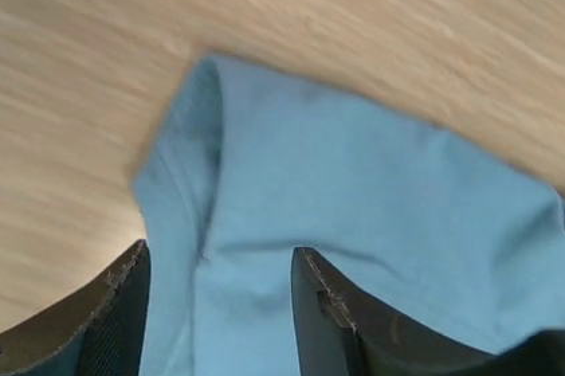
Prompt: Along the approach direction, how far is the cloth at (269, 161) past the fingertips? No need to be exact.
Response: 9 cm.

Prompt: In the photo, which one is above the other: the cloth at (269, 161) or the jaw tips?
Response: The cloth at (269, 161).

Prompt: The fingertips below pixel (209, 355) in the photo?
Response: No.

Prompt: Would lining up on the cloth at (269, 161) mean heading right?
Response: Yes.

